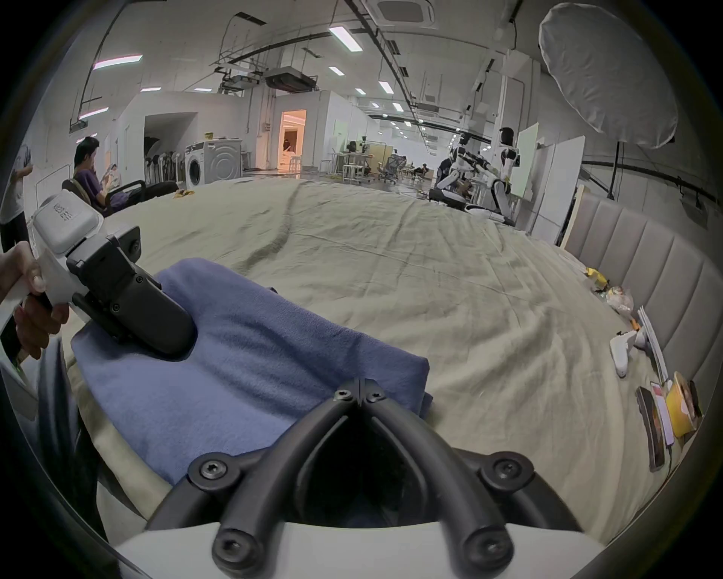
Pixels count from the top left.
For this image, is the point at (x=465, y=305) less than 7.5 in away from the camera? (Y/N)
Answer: N
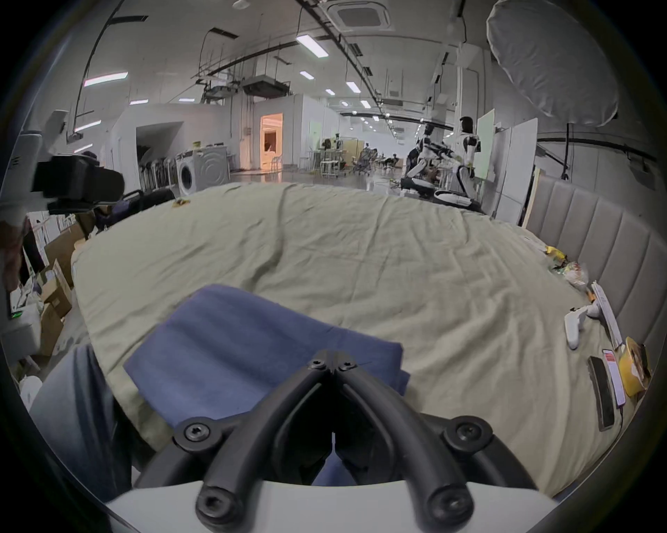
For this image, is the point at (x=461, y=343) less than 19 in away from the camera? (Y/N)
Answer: Y
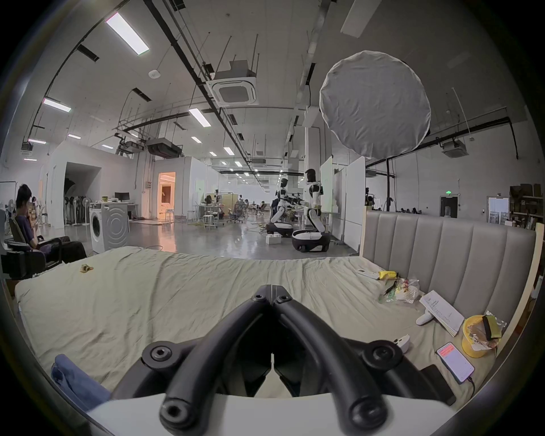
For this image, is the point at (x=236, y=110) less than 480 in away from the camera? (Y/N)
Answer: Y
